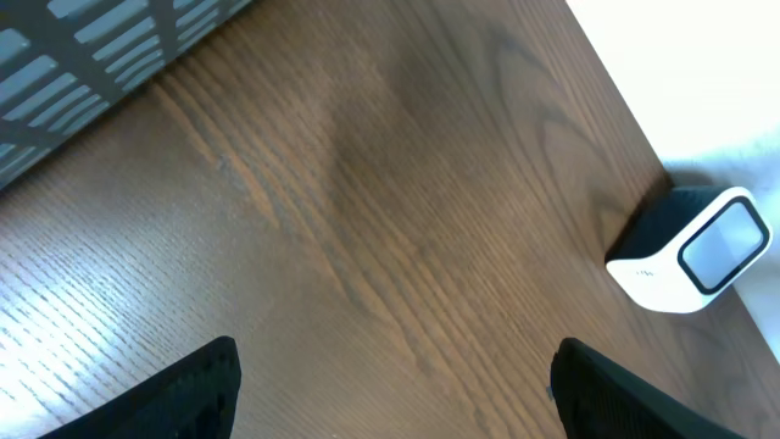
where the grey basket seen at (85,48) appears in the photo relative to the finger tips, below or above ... above
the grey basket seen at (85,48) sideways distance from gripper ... 4 in to the left
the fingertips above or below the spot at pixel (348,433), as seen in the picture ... above
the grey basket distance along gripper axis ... 3 in
